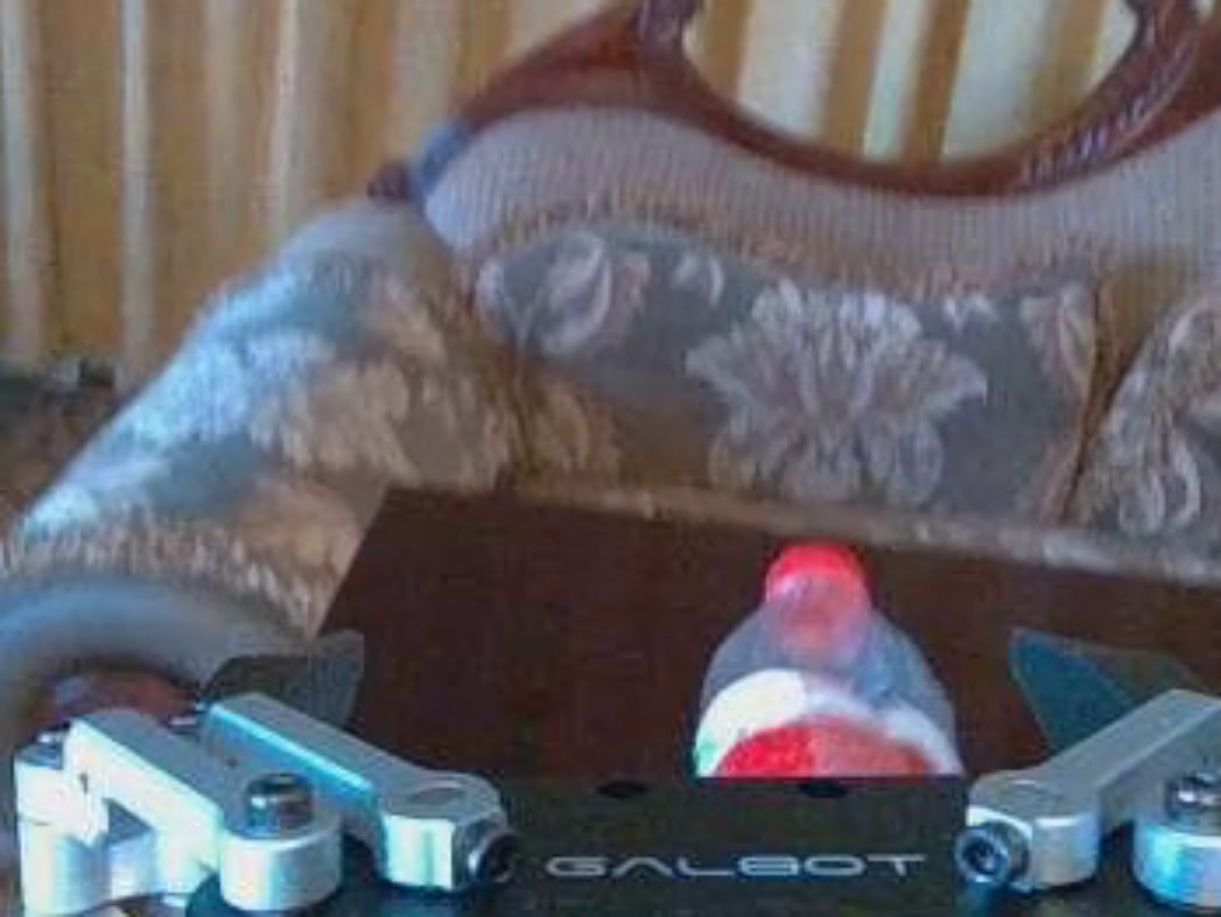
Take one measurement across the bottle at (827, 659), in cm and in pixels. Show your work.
Actual size ≈ 6.0 cm
Opposite edges: (711, 659), (921, 659)
Apparent size = 921 − 711 = 210 px
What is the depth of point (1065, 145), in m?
1.67
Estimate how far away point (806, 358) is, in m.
1.45
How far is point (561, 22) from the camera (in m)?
2.14
